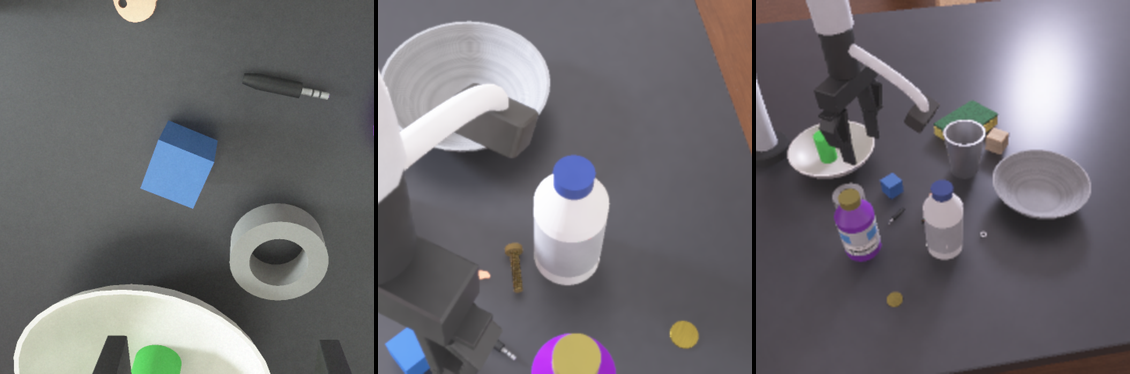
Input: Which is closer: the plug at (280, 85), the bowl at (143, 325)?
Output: the plug
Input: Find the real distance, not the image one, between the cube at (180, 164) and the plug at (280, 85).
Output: about 5.9 cm
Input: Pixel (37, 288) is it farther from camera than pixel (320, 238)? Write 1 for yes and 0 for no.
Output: 1
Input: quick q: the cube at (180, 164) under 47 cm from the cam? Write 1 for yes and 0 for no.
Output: 1
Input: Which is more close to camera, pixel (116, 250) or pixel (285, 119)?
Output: pixel (285, 119)
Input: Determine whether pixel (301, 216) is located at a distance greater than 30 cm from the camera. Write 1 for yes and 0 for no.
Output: 0
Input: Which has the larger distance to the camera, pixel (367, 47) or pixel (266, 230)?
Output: pixel (266, 230)
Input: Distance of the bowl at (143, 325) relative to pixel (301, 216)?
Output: about 13.2 cm
